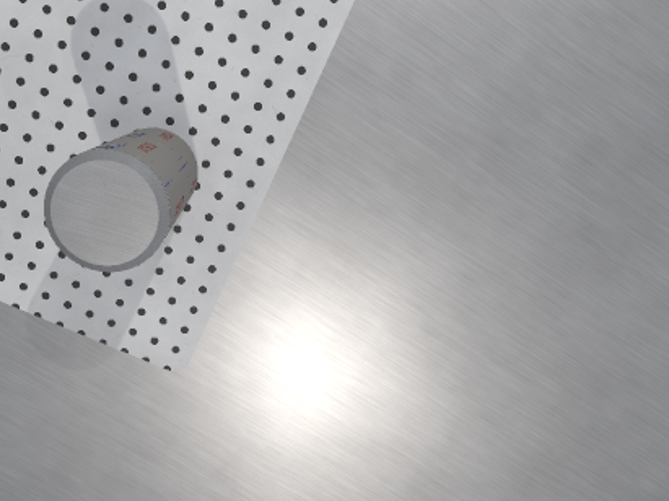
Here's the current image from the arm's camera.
Using depth, how far is pixel 485,355 from the can located at 119,199, in inches? Roughly is fine. Digits only. -> 11
How far from pixel 559,46 is pixel 656,174, in inches? Roughly is fine. Digits only. -> 4
Let me know the depth of the can located at 119,199. Use inches. Roughly is fine. Digits only. -> 11
Pixel 485,355 — depth, in inches? Roughly is fine. Digits only. -> 18
Depth of pixel 135,181 from the viewer, in inches? Roughly is fine. Digits only. -> 11
